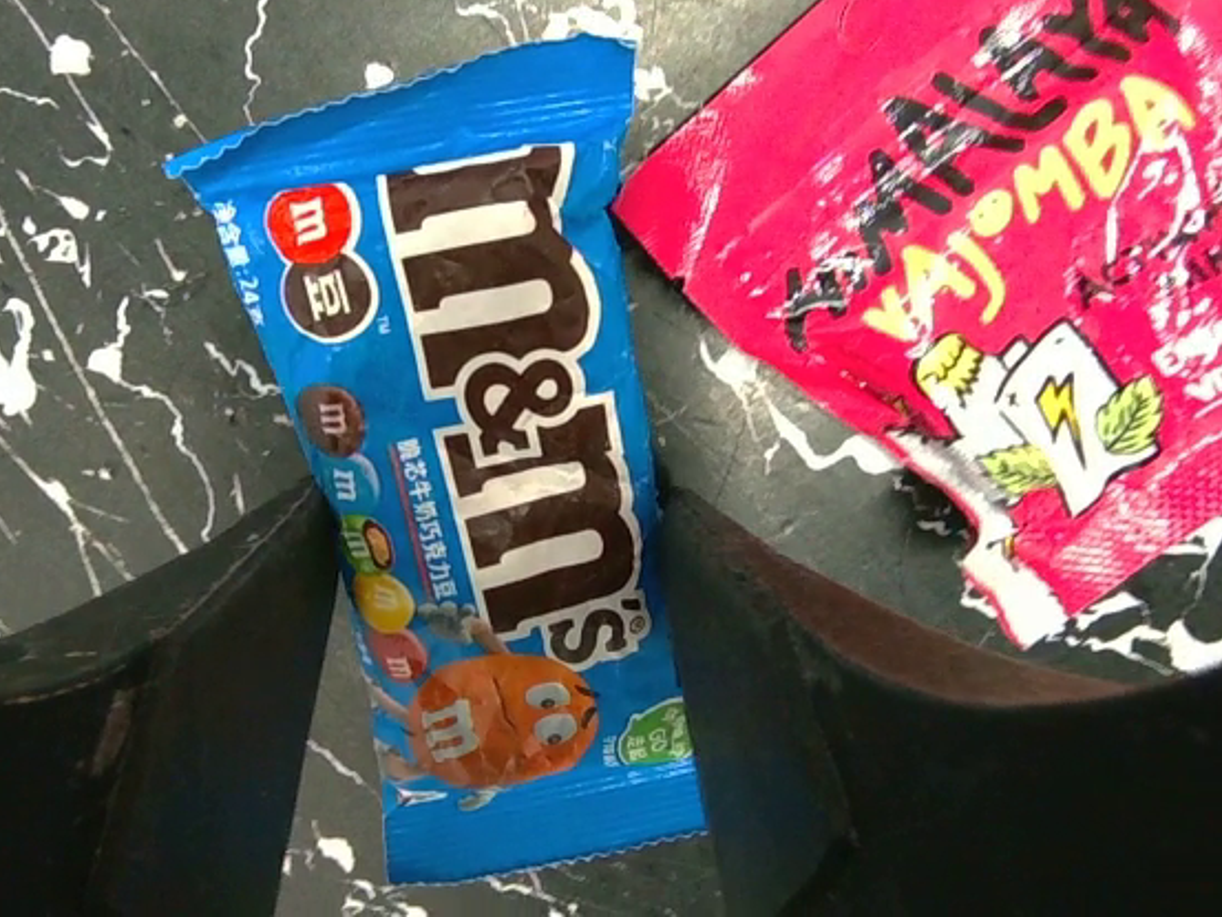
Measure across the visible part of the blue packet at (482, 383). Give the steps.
True size ~ 11.9 cm
Edge pixels: (393, 89), (622, 846)
Size in the image = sqrt((622 - 393)**2 + (846 - 89)**2) = 791 px
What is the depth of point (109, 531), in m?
0.155
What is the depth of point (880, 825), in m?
0.061
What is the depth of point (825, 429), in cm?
14.7
